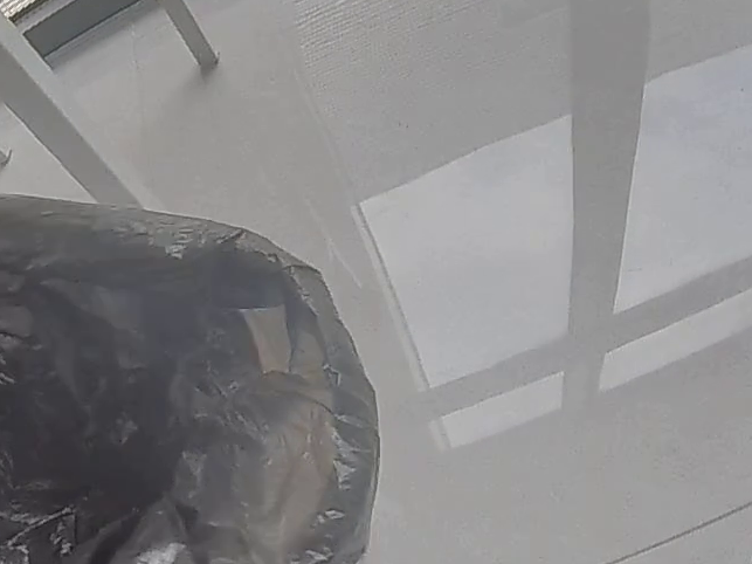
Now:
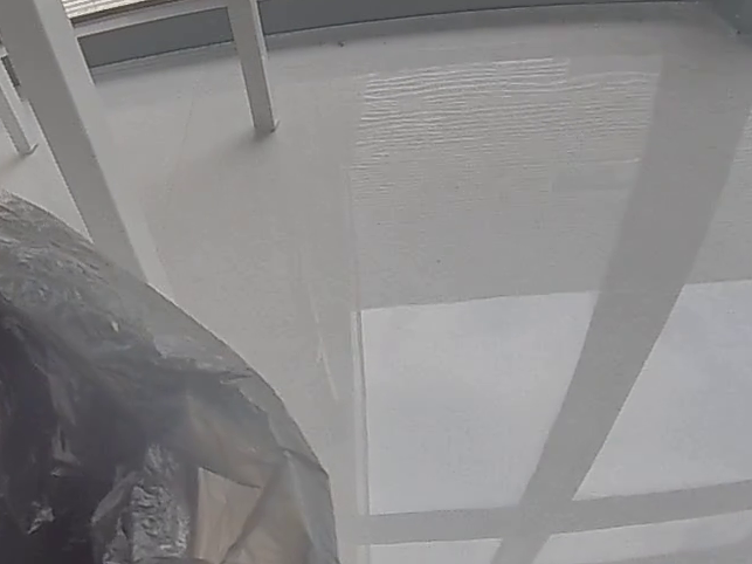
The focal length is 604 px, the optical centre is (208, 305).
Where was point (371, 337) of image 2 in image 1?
[377, 225]
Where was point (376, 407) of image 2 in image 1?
[397, 274]
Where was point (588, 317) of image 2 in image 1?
[569, 140]
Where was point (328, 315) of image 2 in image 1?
[328, 209]
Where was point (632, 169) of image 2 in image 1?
out of view
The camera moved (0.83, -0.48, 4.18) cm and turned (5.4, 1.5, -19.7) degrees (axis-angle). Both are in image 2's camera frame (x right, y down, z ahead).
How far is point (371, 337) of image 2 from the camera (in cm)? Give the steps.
Same point in image 1: (377, 225)
Lens distortion: small
Corrected for the turn = (377, 225) rotated by (-5.4, -1.5, 19.7) degrees = (367, 340)
Disparity in x = 367 - 371 = -4 px, too small to triangulate
Depth by eye ≈ 45.7 cm
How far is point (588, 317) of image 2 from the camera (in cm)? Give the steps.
Same point in image 1: (569, 140)
Lens distortion: too large to triangulate
Depth by eye ≈ 41.6 cm
